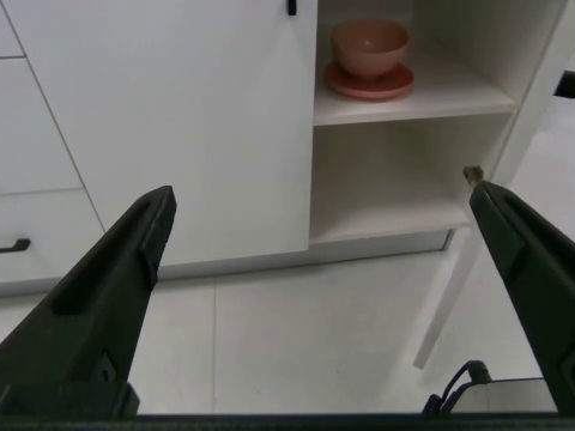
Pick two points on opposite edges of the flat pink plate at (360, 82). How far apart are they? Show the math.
True size ≈ 15.7 cm
Edges: (327, 82), (412, 82)
Size in pixels = 412 - 327 = 85 px
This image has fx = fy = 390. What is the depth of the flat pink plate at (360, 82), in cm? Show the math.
Distance = focal length × true size / size in pixels = 390 × 15.7 / 85 = 72.0 cm
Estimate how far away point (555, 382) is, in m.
0.09
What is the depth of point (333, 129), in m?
1.09
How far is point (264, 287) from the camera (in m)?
0.88
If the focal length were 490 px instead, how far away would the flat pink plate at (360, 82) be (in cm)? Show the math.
Distance = focal length × true size / size in pixels = 490 × 15.7 / 85 = 90.5 cm
